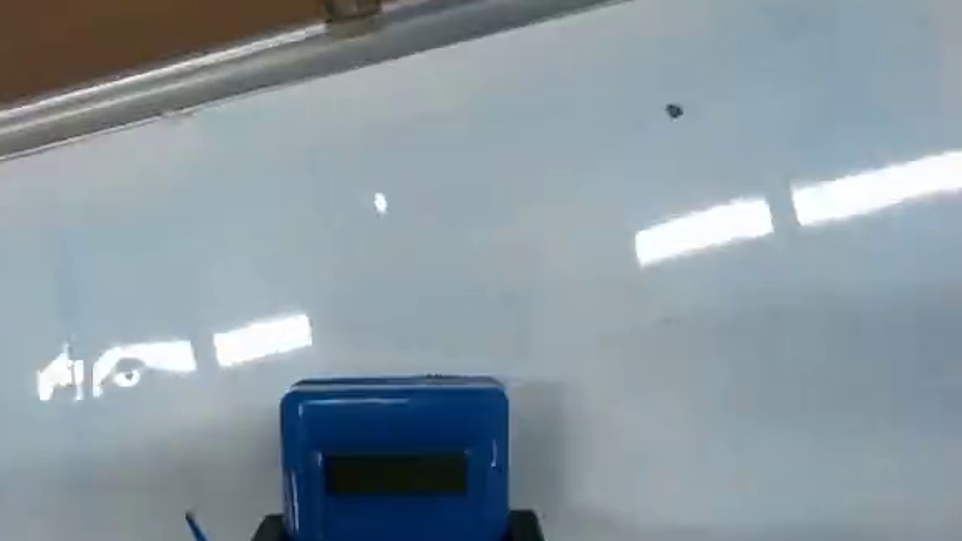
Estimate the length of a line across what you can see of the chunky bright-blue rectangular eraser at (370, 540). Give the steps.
True size: about 4.4 cm
Endpoints: (291, 540), (500, 540)
Apparent size = 500 - 291 = 209 px
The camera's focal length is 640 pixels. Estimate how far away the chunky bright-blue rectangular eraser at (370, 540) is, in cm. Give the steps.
Depth = focal length * true size / apparent size = 640 * 4.4 / 209 = 13.5 cm
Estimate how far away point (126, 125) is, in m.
0.20
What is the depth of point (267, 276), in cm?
18.6
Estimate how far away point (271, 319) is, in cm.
18.5
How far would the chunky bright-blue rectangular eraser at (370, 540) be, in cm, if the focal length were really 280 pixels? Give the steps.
Depth = focal length * true size / apparent size = 280 * 4.4 / 209 = 5.9 cm
